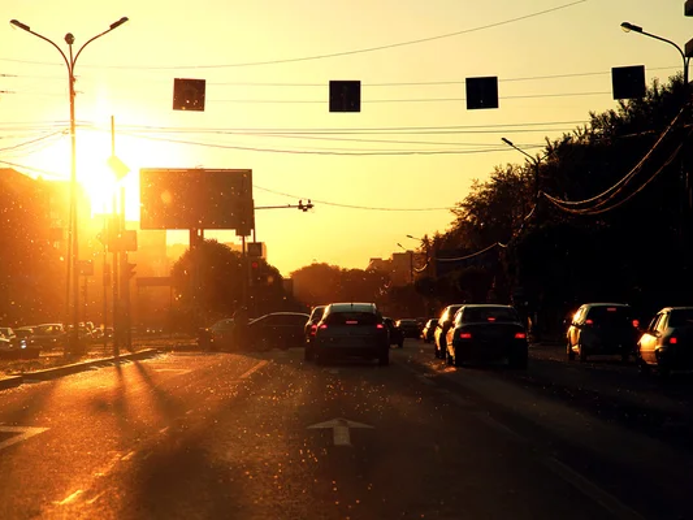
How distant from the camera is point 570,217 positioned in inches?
2611

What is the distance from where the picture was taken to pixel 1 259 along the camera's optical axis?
247 ft

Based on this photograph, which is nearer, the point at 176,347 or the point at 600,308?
the point at 600,308

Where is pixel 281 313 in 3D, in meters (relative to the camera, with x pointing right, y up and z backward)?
(-2.68, -2.23, -48.56)

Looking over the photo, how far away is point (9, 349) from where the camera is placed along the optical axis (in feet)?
156

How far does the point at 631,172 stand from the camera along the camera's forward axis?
51.8 m

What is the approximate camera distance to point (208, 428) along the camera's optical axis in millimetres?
14819

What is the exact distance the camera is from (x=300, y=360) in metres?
36.7

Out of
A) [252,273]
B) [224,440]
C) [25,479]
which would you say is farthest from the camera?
[252,273]

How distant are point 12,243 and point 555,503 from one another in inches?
2797

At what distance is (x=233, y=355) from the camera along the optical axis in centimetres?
4322

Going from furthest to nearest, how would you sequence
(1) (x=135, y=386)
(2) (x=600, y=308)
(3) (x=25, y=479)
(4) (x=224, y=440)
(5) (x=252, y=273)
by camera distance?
1. (5) (x=252, y=273)
2. (2) (x=600, y=308)
3. (1) (x=135, y=386)
4. (4) (x=224, y=440)
5. (3) (x=25, y=479)

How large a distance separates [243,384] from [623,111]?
4532cm

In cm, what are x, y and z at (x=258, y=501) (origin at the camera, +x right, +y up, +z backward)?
(-67, -183, -893)

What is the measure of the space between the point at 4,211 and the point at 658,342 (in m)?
61.3

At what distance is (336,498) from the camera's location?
908 cm

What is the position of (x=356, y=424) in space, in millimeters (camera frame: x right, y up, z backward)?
(134, -2123, -15180)

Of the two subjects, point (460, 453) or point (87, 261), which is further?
point (87, 261)

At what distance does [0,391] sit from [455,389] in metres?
8.98

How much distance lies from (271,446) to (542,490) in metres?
4.01

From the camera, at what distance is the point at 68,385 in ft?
82.6

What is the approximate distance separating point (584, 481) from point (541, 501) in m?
1.18

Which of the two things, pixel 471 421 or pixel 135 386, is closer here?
pixel 471 421
